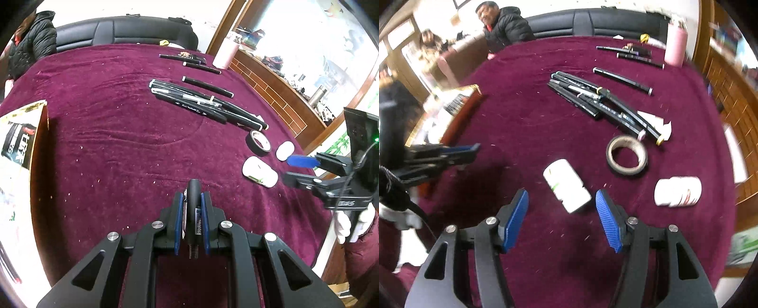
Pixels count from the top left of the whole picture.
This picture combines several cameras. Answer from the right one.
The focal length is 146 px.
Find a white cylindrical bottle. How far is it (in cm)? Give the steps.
Location: (567, 186)
Edge pixels: (554, 193), (579, 176)
Size in the image = sqrt((579 - 554)^2 + (193 - 176)^2) = 30 px
Physical size ≈ 3.5 cm
Depth = focal length * physical size / size in the image = 146 * 3.5 / 30 = 17.0 cm
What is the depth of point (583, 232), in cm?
15.2
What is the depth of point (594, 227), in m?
0.153
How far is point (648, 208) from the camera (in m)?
0.149
